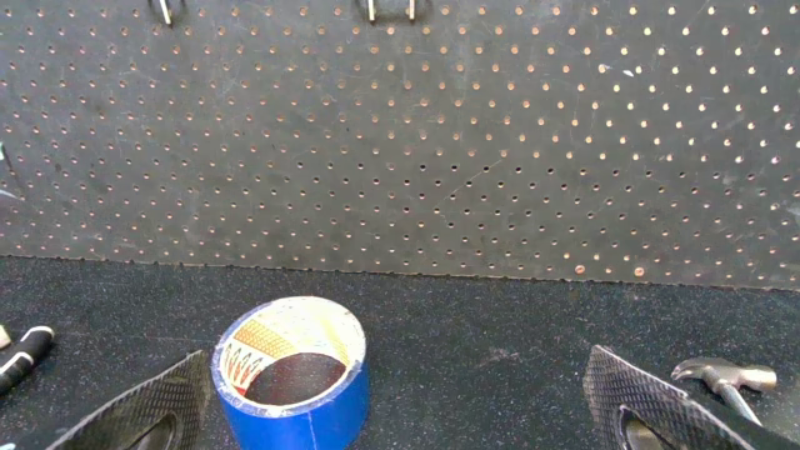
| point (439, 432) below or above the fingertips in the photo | below |
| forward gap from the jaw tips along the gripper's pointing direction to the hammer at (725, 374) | 4.7in |
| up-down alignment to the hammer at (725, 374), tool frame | down: 5.3in |
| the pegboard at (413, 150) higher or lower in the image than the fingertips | higher |
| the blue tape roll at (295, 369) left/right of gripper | left |
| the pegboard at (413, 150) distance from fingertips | 9.7in |
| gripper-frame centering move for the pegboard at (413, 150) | right: 0.3in, down: 1.0in |
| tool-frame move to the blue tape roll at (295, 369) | left: 3.0in, down: 6.0in, forward: 5.3in |
